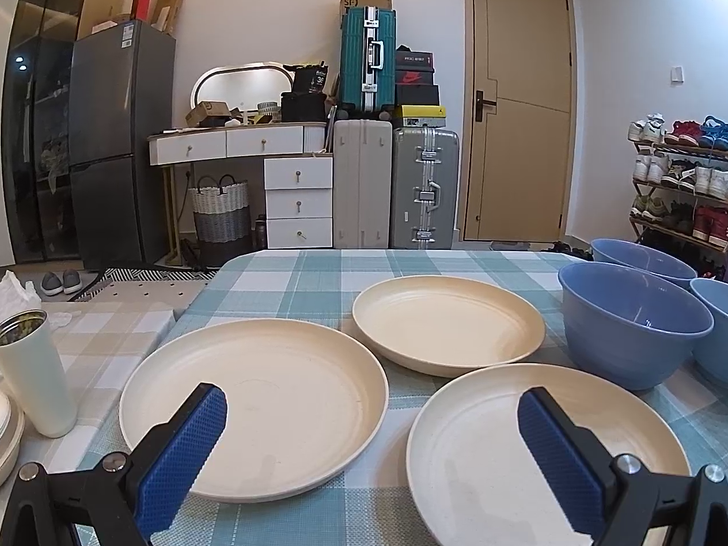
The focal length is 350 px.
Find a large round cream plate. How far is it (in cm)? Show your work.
Position in the image: (436, 325)
Opposite edges: (352, 313), (543, 340)
Apparent size = √((543 − 352)² + (340 − 313)²) = 193 px
Real size ≈ 22.9 cm
Depth = focal length × real size / apparent size = 350 × 22.9 / 193 = 41.5 cm
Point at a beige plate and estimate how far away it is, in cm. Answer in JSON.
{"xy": [484, 499], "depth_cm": 20.1}
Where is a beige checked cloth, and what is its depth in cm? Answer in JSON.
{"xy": [103, 342], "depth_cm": 52.3}
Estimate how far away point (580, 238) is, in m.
2.894
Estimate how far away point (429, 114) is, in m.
2.116
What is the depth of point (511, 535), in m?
0.169
